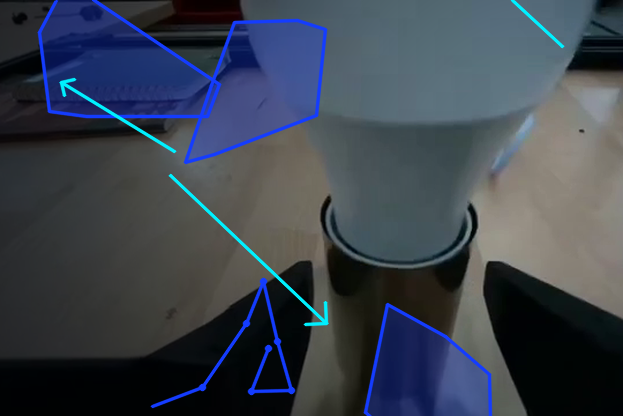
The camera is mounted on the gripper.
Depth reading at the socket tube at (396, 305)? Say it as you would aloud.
Ninety-six millimetres.

